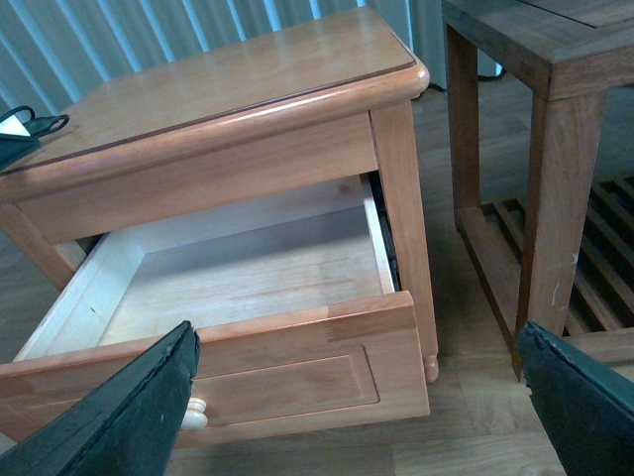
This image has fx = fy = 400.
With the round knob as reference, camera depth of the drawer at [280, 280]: farther.
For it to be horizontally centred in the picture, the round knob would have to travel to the right.
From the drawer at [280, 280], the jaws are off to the right as seen in the photo.
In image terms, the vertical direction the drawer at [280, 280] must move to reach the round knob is down.
